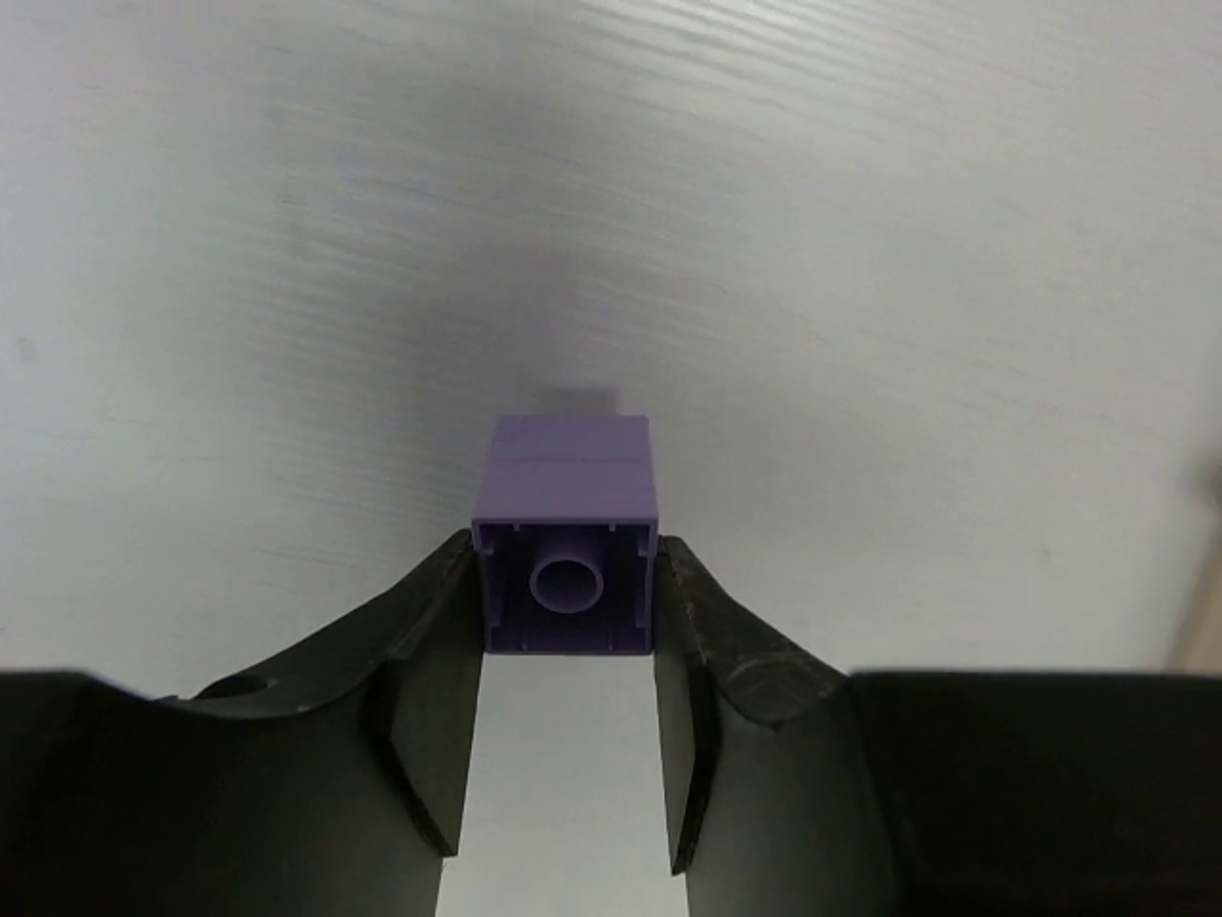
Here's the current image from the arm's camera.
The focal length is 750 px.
[INFO] the small purple lego seen at (566, 507) width across: 0.031 m
[INFO] the small purple lego seen at (566, 507) major axis length: 0.048 m
[INFO] depth to the small purple lego seen at (566, 507): 0.128 m
